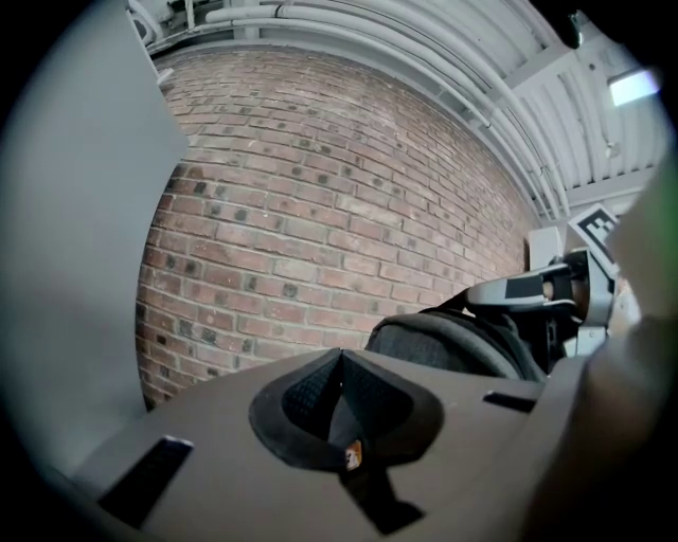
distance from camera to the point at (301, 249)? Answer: Somewhere near 0.438 m.
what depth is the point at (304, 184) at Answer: I'd say 0.446 m.
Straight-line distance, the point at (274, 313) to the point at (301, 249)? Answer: They're about 0.193 m apart.
